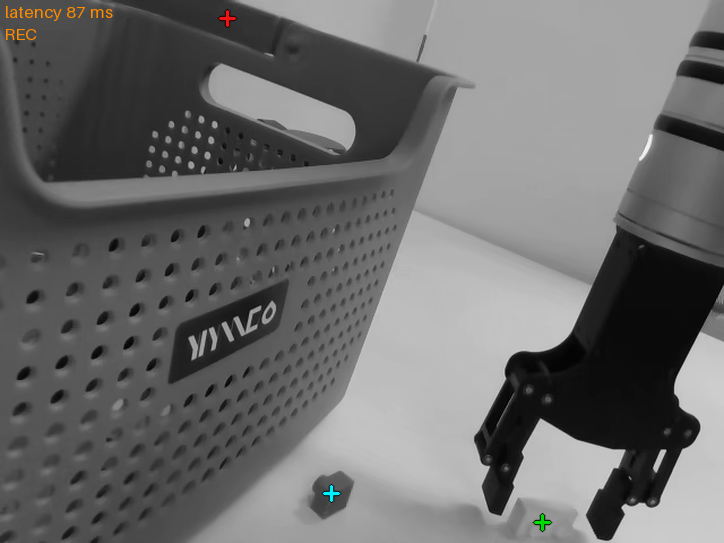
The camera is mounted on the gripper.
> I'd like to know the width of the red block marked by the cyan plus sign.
About 18 mm
